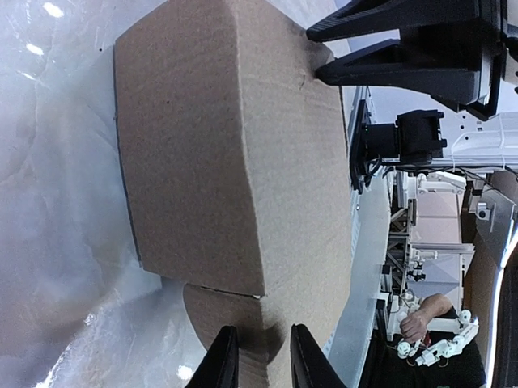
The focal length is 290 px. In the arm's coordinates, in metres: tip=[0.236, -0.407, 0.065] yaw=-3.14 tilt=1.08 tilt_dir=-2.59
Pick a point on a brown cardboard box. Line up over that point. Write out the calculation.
Brown cardboard box: pixel (232, 141)
Going straight down, the gripper lands at: (263, 335)
Error right in the picture: about -0.019 m
Error up in the picture: about 0.065 m
Picture right, in the arm's axes = (cos(yaw), sin(yaw)) = (cos(-3.14), sin(-3.14)) = (-1.000, -0.002)
Picture up, in the arm's axes = (-sin(yaw), cos(yaw)) = (0.002, -1.000)
Move = error right * picture right + error up * picture up = -0.019 * (-1.000, -0.002) + 0.065 * (0.002, -1.000) = (0.019, -0.065) m
Target = tip + move = (0.236, -0.407) + (0.019, -0.065) = (0.255, -0.472) m
Length of the move = sqrt(0.019^2 + (-0.065)^2) = 0.068 m
Lined up to begin with (within 0.02 m)? 0.068 >= 0.02, so no
